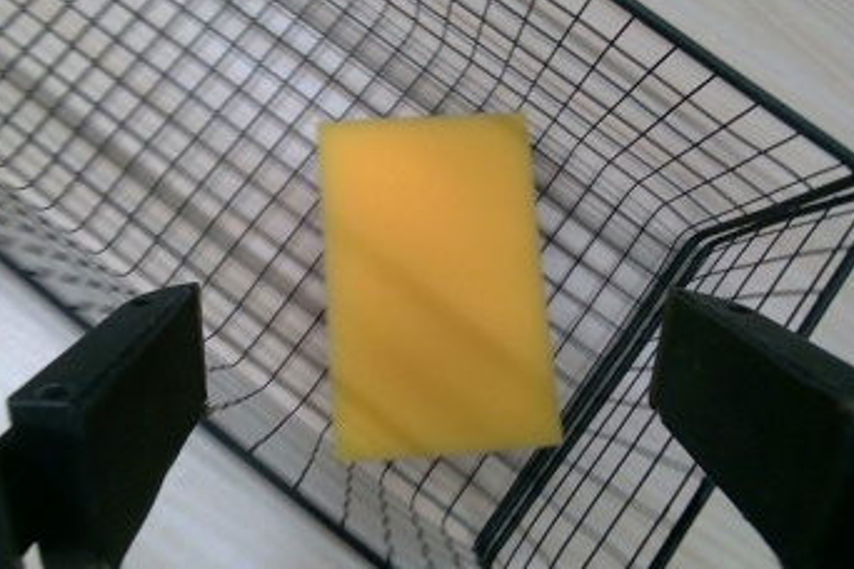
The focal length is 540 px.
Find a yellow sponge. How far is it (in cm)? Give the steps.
Position in the image: (443, 383)
Opposite edges: (429, 122), (448, 453)
Size in the image = √((448 − 429)² + (453 − 122)²) = 332 px
Actual size ≈ 10.2 cm
Distance from the camera = focal length × actual size ÷ size in the image = 540 × 10.2 ÷ 332 = 16.6 cm
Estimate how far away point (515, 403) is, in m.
0.161
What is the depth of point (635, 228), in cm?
20.7
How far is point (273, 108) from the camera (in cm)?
20.9
